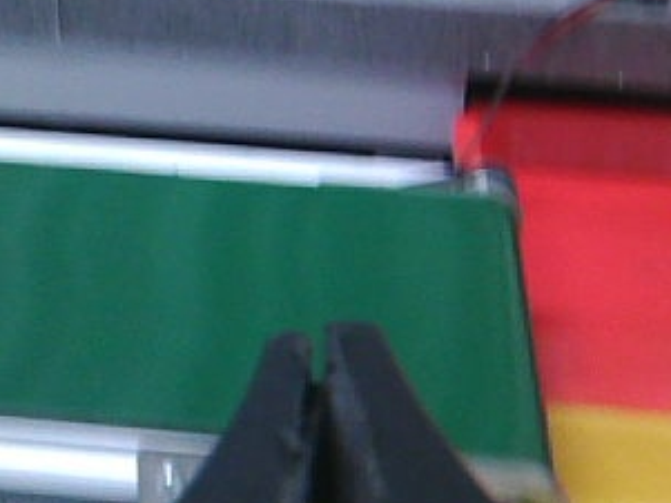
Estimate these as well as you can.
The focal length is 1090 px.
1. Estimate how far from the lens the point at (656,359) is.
about 45.0 centimeters
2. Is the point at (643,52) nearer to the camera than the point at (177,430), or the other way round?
the point at (177,430)
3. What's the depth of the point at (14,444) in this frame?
about 30.5 centimeters
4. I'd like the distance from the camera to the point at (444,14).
about 55.0 centimeters
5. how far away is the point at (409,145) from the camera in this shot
about 60.6 centimeters
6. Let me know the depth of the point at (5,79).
about 60.3 centimeters
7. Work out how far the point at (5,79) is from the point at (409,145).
about 22.8 centimeters
